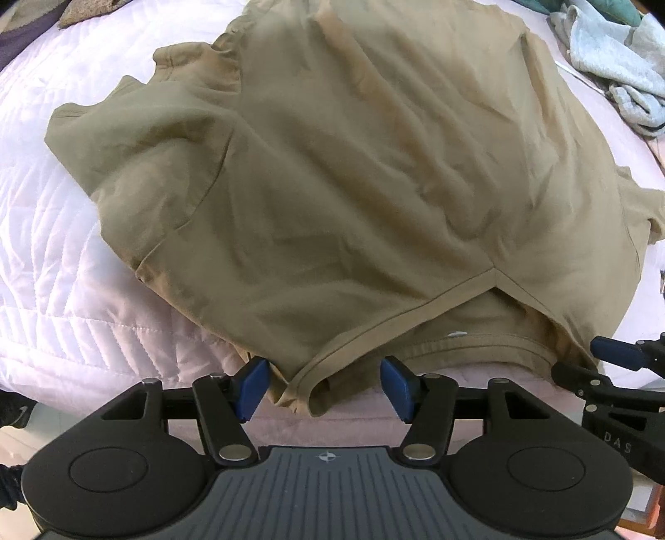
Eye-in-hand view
Q1. How far away from the viewer does the white quilt located at (62, 232) sit (cm)? Just the number.
A1. 16.6

Q2. The white quilt located at (62, 232) is how far from the spot at (461, 210) (cm)? Just the number.
A2. 28.3

Q3. What's the distance from my viewpoint to the spot at (573, 214) (cm)? Just the number.
A3. 19.6

